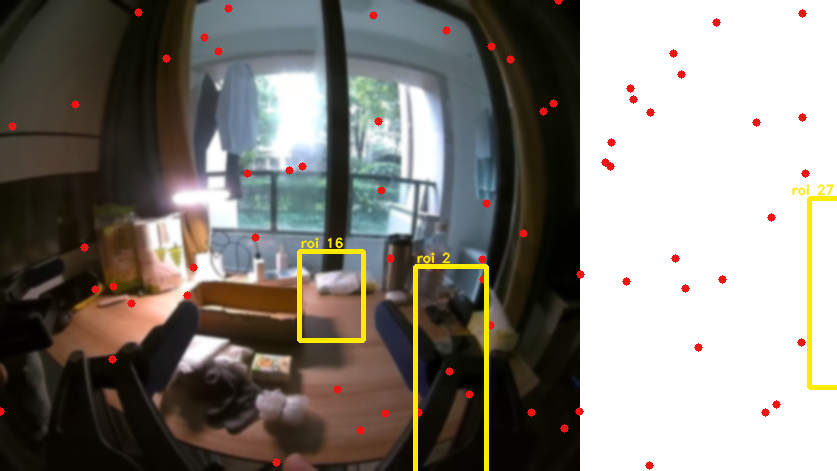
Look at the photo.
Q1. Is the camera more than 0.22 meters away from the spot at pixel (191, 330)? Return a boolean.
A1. false

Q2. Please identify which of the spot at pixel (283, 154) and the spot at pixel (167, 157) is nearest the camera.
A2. the spot at pixel (167, 157)

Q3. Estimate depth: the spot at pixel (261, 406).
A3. 0.227 meters

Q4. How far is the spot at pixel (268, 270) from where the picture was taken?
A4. 0.710 meters

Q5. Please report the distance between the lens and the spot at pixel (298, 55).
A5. 0.663 meters

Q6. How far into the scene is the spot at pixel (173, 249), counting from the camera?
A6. 0.576 meters

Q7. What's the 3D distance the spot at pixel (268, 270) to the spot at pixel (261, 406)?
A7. 0.496 meters

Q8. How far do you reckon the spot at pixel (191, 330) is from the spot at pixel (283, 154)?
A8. 0.762 meters

